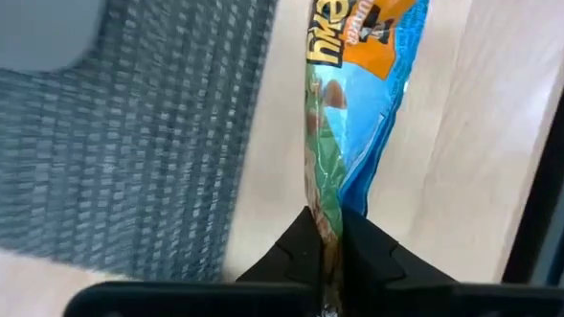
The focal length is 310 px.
The estimated depth of the surface at column 172, row 252 from the camera is 15.1 centimetres.
The estimated depth of the surface at column 530, row 141 from the camera is 14.6 centimetres.
The estimated depth of the blue granola bar @ column 358, row 96 from the camera is 8.6 centimetres.
The estimated depth of the surface at column 112, row 169 from the camera is 14.6 centimetres.
